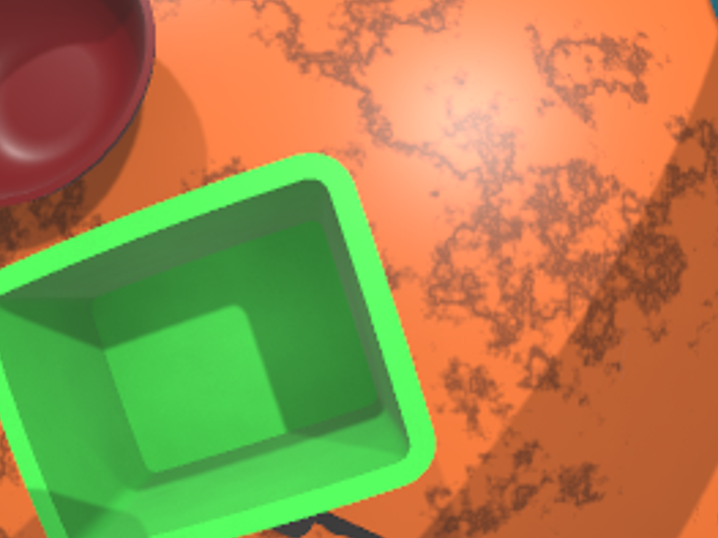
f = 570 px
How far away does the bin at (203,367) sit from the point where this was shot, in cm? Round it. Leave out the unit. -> 20
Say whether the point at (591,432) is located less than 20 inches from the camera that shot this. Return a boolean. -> true
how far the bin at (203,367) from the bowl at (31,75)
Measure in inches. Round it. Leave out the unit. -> 5
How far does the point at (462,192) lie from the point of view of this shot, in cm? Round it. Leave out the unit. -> 21
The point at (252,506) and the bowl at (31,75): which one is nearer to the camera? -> point at (252,506)
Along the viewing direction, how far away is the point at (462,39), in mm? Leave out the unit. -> 213
